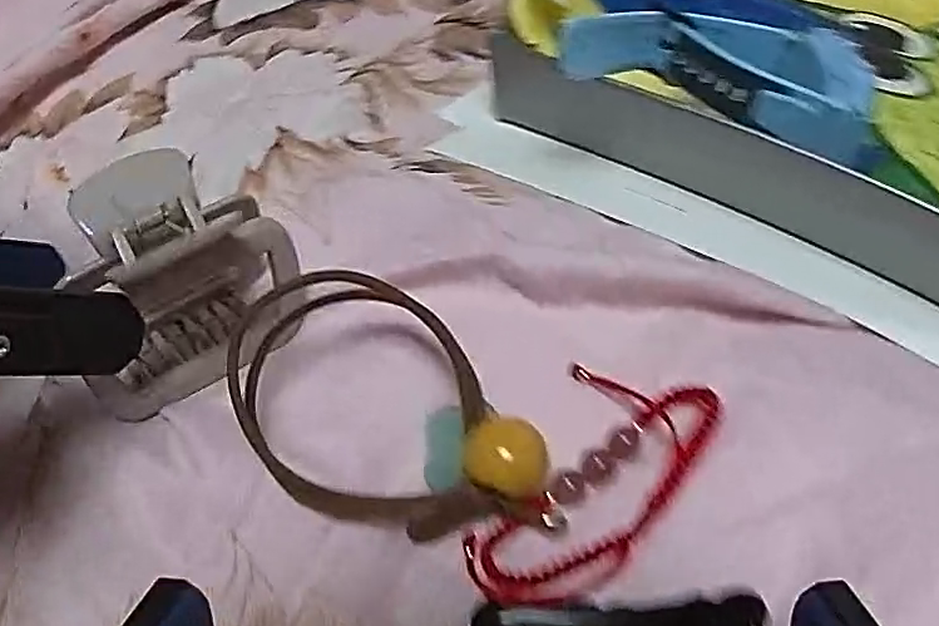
Input: What displacement of the shallow grey tray at column 922, row 247, in camera-frame left/right, up/down and forward/back, would make it coincide with the yellow bead at column 503, row 452?
Output: 0.116 m to the left, then 0.051 m down, then 0.028 m back
Input: For grasp planning: is the width of the yellow bead more than 0.007 m?
Output: Yes
